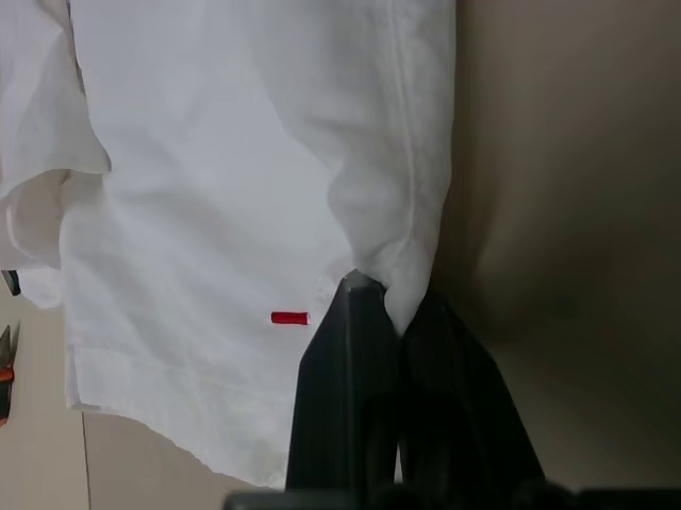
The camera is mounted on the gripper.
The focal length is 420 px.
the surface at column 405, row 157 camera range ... 7 cm.
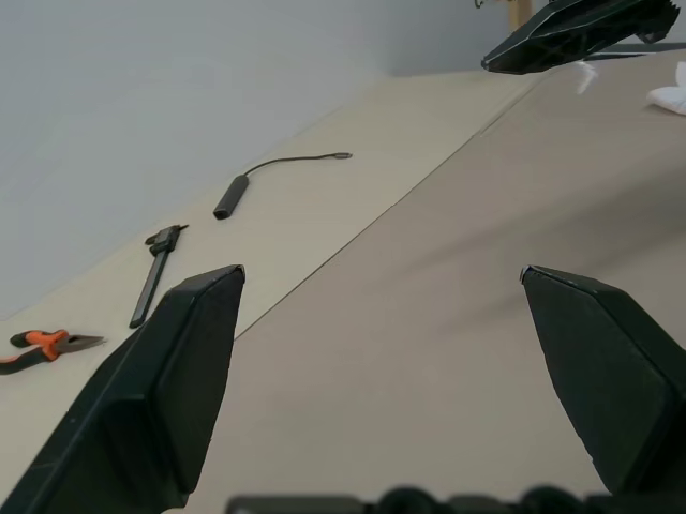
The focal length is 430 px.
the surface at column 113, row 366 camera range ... 6 cm.
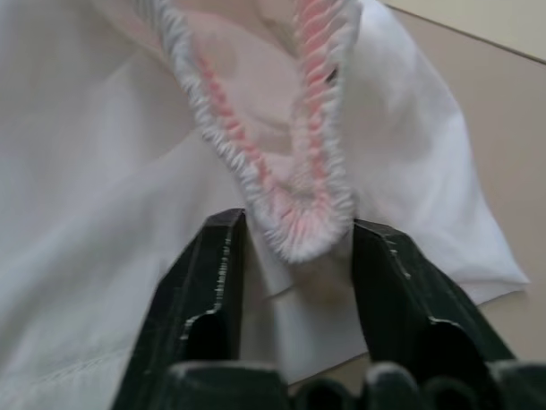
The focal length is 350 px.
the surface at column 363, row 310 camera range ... 8 cm.
